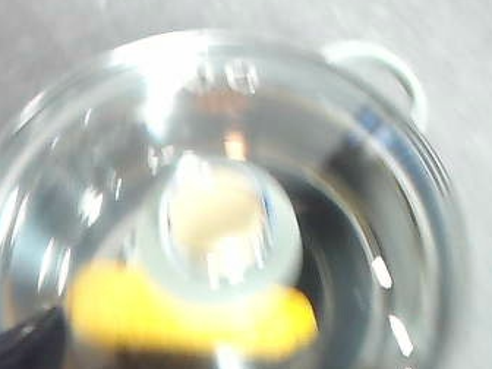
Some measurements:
The Euclidean distance from the gripper fingertips to the lid at (205, 262) is 13 cm.
